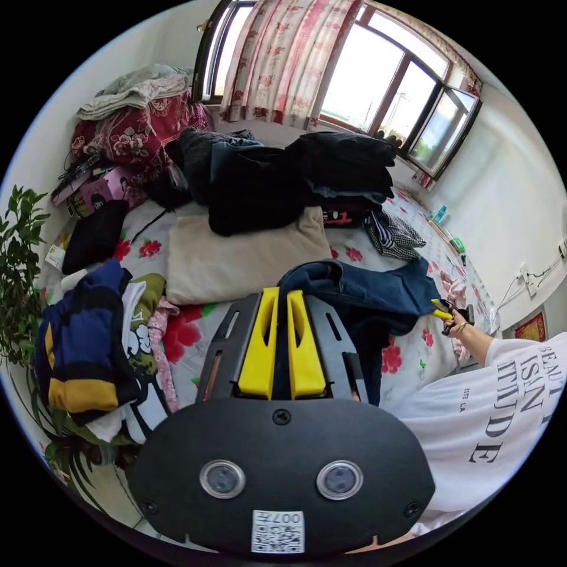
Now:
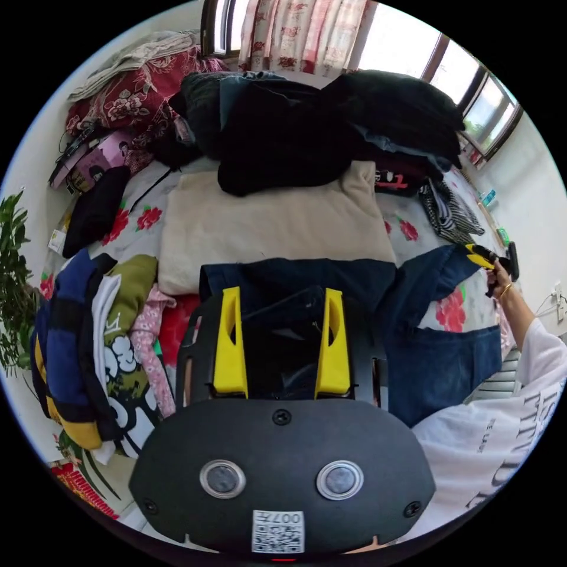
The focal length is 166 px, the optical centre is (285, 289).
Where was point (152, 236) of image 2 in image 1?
[155, 262]
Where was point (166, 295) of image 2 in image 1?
[172, 304]
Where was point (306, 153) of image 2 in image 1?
[271, 205]
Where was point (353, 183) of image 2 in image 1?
[306, 224]
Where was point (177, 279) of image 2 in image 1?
[182, 292]
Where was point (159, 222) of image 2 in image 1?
[161, 252]
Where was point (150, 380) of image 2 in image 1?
[158, 367]
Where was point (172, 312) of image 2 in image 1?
[174, 319]
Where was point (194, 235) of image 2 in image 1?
[192, 262]
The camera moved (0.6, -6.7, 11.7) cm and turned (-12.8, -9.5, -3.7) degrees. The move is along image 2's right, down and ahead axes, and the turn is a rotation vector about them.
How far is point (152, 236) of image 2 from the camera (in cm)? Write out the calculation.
In image 1: (155, 262)
Lens distortion: too large to triangulate
Estimated depth ≈ 30.2 cm
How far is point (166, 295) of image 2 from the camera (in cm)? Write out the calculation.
In image 1: (172, 304)
Lens distortion: too large to triangulate
Estimated depth ≈ 24.2 cm
